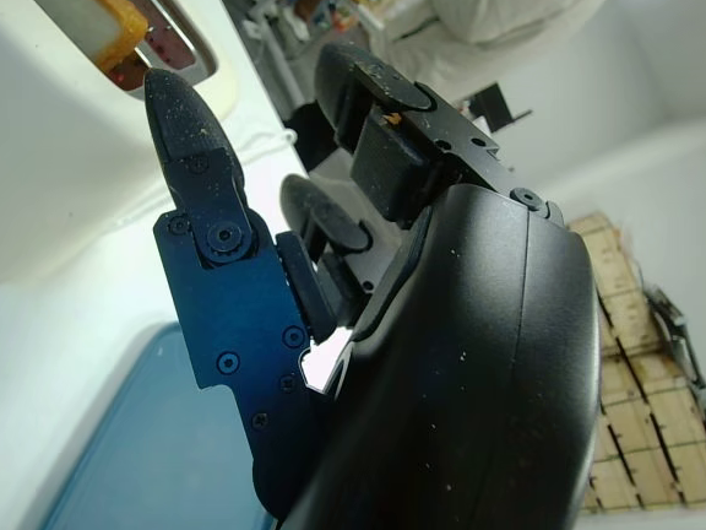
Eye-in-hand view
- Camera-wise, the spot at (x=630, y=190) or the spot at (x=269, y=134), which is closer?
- The spot at (x=269, y=134)
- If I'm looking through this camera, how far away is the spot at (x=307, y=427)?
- 2.6 in
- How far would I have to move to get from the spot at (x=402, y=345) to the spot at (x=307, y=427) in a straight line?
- 1.0 in
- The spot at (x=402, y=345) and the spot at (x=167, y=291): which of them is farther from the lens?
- The spot at (x=167, y=291)
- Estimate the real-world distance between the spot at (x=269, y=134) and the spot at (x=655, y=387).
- 141.2 in
